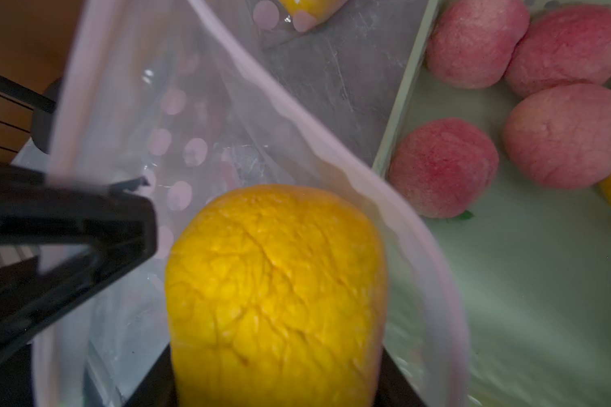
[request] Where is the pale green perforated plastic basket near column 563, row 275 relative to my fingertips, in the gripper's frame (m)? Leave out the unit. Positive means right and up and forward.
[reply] (0.204, -0.061, 0.082)
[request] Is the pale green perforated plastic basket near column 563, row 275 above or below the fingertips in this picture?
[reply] Above
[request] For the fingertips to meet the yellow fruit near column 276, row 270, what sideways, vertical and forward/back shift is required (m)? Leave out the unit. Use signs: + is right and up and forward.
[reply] (0.000, 0.041, -0.016)
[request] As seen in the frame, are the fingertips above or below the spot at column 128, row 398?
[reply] Above
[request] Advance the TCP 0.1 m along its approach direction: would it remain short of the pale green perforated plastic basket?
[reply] Nope
